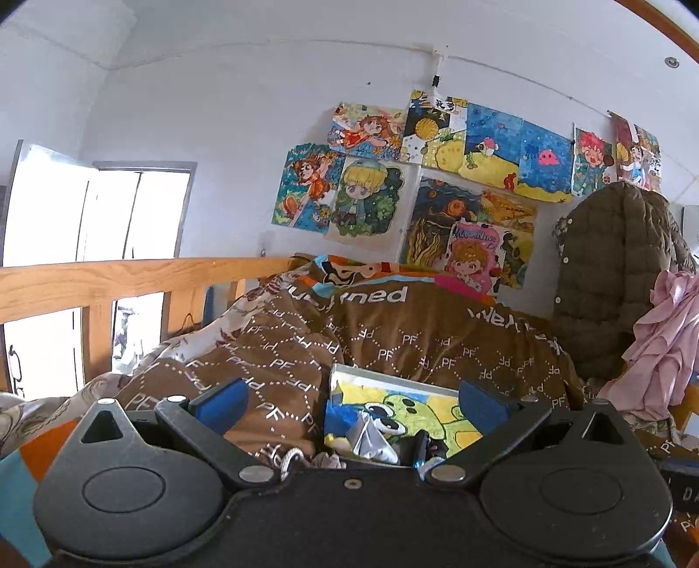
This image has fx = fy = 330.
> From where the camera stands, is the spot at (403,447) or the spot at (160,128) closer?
The spot at (403,447) is the nearer one.
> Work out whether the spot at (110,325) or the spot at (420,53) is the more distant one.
The spot at (420,53) is deeper.
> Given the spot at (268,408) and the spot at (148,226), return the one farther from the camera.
The farther one is the spot at (148,226).
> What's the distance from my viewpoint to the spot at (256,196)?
Approximately 1294 millimeters.
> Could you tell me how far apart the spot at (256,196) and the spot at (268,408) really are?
I get 1155 millimeters.
